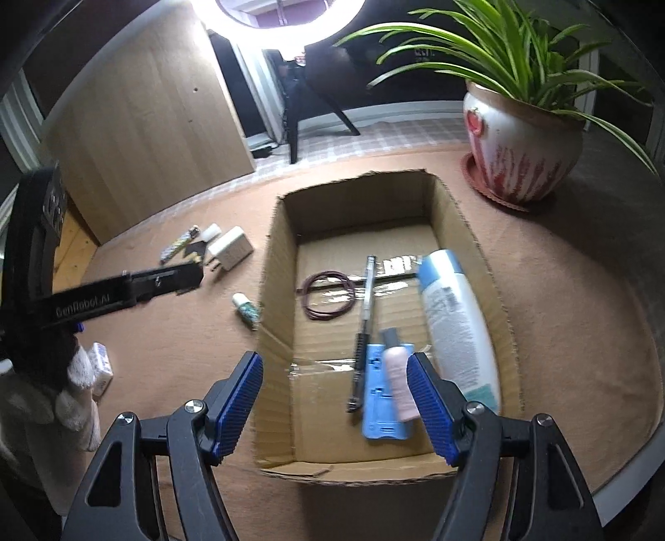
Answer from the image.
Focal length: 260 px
From the camera, how far is the spot at pixel (267, 102)?
A. 29.2 cm
B. 40.9 cm
B
Checking: how far is the cardboard box @ (274, 266) from my camera right now?
A. 14.0 cm
B. 22.4 cm
B
Does the spot at pixel (504, 413) fall at a range of less than 7 cm from the camera?
A. No
B. Yes
A
Pick the nearer of the spot at pixel (486, 150) and the spot at pixel (220, 245).
A. the spot at pixel (220, 245)
B. the spot at pixel (486, 150)
B
How much distance separates the camera from the spot at pixel (317, 181)?
A. 37.1 cm
B. 22.2 cm
C. 13.3 cm
D. 61.9 cm
A
What distance separates the spot at pixel (521, 370) from the camera?
A. 17.4 cm
B. 12.1 cm
A
